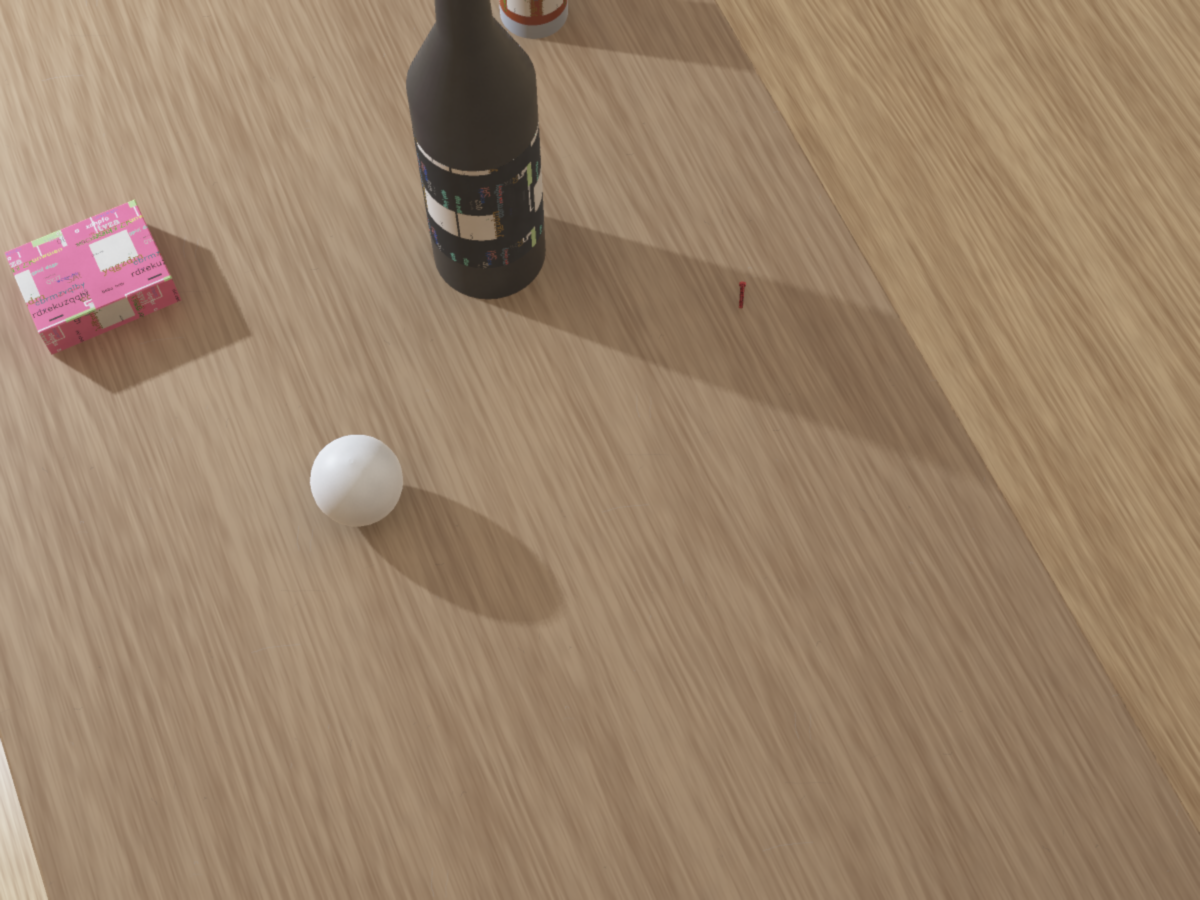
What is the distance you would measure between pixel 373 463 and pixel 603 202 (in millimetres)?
268

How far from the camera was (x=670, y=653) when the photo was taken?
1072 mm

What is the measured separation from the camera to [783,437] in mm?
1135

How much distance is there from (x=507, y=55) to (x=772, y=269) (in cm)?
27.6

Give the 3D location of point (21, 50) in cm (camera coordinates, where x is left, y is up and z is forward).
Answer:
(41.5, 28.7, 126.7)

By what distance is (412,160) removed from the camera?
122.6cm

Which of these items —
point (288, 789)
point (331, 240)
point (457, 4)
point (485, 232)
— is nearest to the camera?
point (457, 4)

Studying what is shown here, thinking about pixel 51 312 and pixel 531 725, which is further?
pixel 51 312

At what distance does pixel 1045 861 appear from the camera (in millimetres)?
1018

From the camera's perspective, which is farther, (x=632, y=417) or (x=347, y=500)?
(x=632, y=417)

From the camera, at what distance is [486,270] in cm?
114.5

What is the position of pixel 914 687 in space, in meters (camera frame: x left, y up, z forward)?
(-0.189, -0.143, 1.063)

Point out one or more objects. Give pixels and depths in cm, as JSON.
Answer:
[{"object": "box", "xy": [92, 277], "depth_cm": 115.2}]

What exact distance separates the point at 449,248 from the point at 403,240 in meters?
0.08

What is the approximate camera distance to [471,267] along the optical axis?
3.752ft

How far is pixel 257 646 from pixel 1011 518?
47.5cm

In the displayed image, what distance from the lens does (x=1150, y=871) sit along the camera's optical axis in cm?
101.6

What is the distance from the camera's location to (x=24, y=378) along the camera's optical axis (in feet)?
3.79
